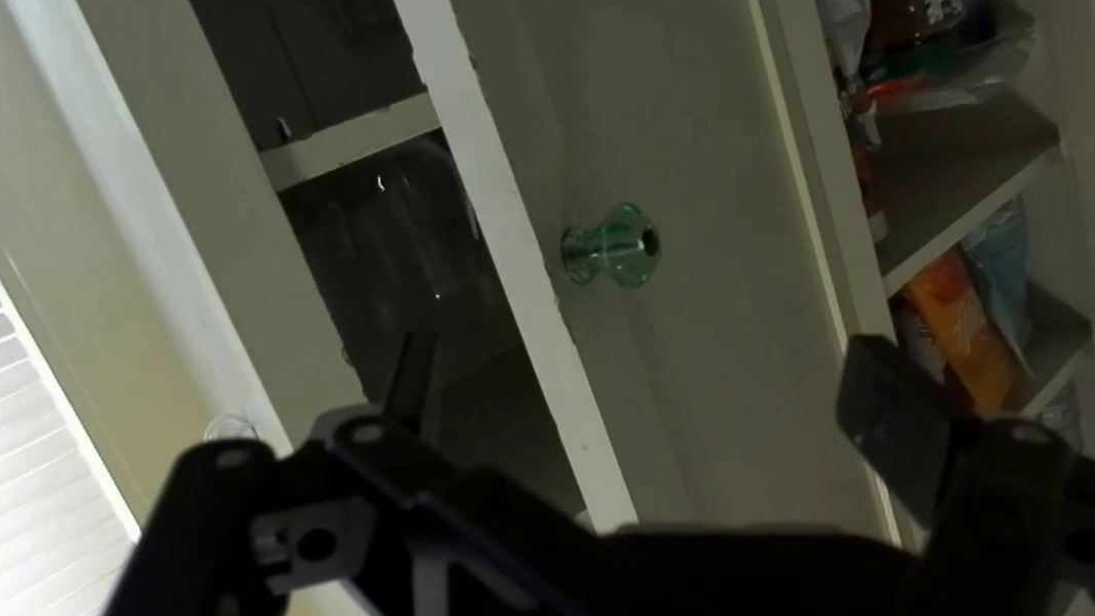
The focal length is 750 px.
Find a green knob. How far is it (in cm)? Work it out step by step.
Location: (615, 250)
Edge pixels: (568, 276), (656, 231)
Span in the image = √((656 − 568)² + (276 − 231)²) = 99 px
True span ≈ 3.3 cm
Depth = focal length × true span / span in the image = 750 × 3.3 / 99 = 25.0 cm
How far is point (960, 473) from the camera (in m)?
0.098
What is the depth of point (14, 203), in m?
0.557
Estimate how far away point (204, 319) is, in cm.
39.6
